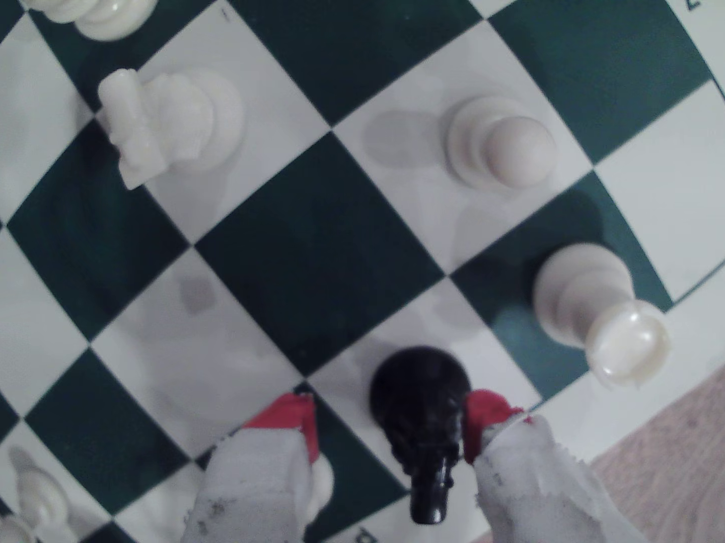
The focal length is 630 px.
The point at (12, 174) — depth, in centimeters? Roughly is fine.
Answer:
Approximately 12 centimeters.
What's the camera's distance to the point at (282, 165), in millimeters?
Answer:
Approximately 122 millimeters.
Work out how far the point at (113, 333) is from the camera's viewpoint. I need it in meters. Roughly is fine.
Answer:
Approximately 0.13 meters.
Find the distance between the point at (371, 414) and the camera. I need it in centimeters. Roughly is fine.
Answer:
Approximately 14 centimeters.
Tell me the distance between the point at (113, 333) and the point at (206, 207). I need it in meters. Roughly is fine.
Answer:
Approximately 0.04 meters.
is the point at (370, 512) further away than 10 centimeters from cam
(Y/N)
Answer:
Y.
